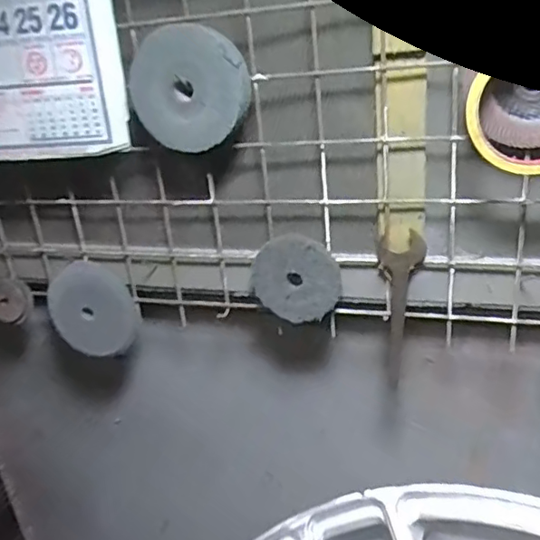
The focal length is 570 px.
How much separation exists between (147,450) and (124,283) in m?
0.27

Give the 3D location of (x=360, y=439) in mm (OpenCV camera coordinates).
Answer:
(102, 193, 649)

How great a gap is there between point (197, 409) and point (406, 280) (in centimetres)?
33.0

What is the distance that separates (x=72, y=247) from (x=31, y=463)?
1.295 feet

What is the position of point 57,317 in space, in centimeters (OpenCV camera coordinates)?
(-23.6, 5.3, 63.5)

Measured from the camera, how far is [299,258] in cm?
51.6

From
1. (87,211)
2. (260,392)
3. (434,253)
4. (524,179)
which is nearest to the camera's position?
(524,179)

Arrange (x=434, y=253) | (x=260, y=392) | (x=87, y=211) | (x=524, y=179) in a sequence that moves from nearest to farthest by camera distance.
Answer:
(x=524, y=179), (x=434, y=253), (x=87, y=211), (x=260, y=392)

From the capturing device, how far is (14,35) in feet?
1.62

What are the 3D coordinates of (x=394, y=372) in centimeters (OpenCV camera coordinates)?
(12.0, 9.9, 55.3)

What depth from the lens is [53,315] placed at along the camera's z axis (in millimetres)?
634

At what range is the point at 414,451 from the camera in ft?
2.06

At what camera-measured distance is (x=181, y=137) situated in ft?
1.59

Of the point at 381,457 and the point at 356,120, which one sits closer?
the point at 356,120

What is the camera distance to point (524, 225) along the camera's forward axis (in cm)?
46.3

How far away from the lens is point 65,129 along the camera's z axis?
0.52 metres

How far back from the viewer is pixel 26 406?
77.9 centimetres

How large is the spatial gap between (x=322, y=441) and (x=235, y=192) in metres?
0.32

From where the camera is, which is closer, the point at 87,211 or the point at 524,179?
the point at 524,179

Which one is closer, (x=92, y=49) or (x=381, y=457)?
(x=92, y=49)

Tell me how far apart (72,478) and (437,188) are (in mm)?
667

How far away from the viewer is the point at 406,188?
0.48 m

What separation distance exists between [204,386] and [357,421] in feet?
0.60
